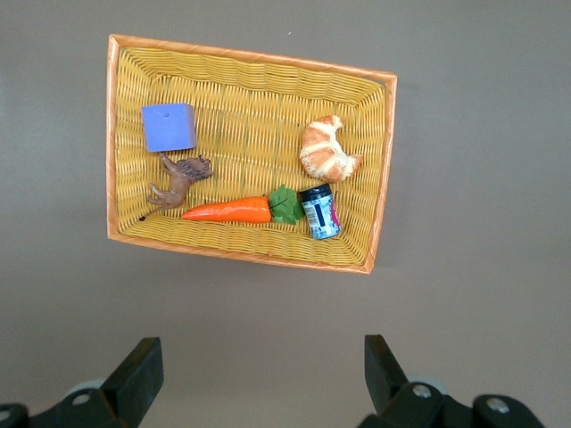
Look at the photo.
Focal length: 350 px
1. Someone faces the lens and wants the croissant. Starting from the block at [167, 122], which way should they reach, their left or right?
left
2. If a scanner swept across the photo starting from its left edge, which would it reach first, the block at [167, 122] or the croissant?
the block
